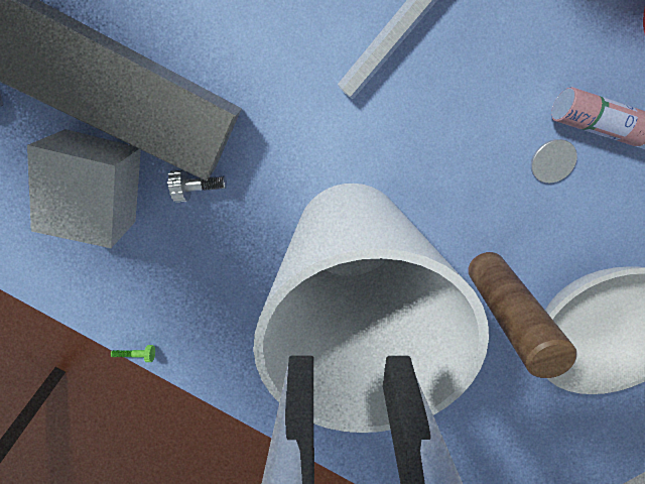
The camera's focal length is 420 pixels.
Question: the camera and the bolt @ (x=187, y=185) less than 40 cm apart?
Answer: Yes.

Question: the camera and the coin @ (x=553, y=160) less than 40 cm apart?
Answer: Yes.

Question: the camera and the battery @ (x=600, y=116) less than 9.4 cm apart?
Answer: No.

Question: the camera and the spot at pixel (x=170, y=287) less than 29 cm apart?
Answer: Yes.

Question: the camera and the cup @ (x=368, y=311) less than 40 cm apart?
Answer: Yes.

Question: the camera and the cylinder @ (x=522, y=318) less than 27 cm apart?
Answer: Yes.

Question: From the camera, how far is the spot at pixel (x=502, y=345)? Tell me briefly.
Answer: The spot at pixel (x=502, y=345) sits about 24.7 cm away.

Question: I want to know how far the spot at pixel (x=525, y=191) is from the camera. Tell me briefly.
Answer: Close to 20.3 cm.

